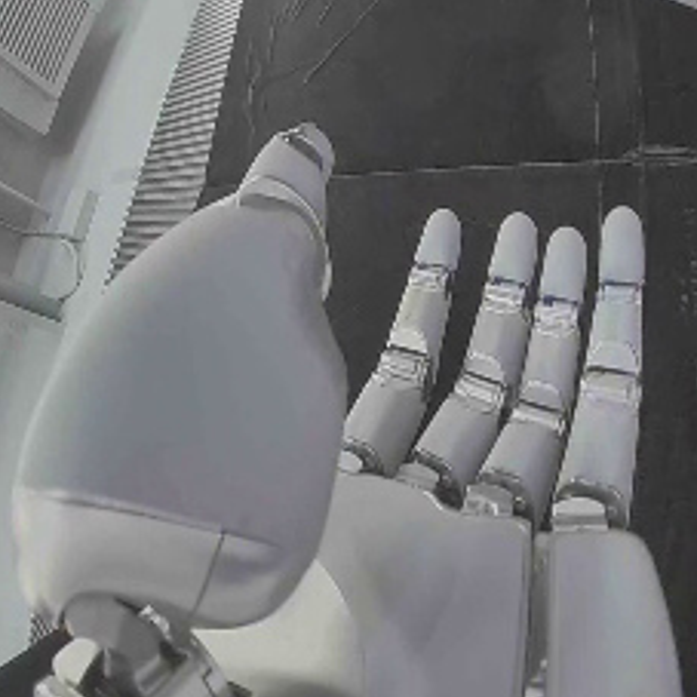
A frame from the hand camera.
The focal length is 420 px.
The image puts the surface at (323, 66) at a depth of 993mm.
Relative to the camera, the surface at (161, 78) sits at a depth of 1541mm.
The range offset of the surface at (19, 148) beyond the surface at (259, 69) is 573mm.
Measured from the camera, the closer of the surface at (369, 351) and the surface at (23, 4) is the surface at (369, 351).
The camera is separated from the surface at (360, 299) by 835mm.
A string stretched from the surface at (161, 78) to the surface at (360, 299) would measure 1397mm.
